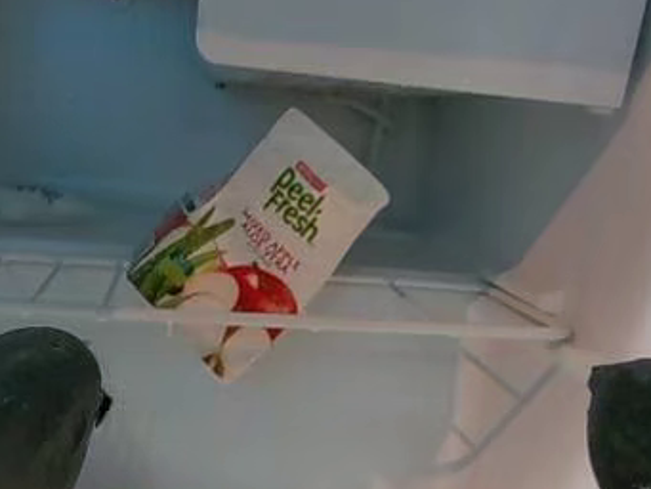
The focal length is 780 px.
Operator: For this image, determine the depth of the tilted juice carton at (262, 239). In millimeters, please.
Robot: The range from the camera to the tilted juice carton at (262, 239) is 349 millimeters.
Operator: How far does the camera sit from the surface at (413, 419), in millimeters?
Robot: The surface at (413, 419) has a depth from the camera of 453 millimeters.
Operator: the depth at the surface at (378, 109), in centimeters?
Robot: Looking through the camera, the surface at (378, 109) is about 54.5 centimeters away.
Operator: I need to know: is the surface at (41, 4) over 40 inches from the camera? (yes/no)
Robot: No
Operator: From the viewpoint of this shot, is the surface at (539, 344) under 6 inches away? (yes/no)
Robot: No
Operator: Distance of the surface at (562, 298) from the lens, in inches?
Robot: From the lens, the surface at (562, 298) is about 14.6 inches away.
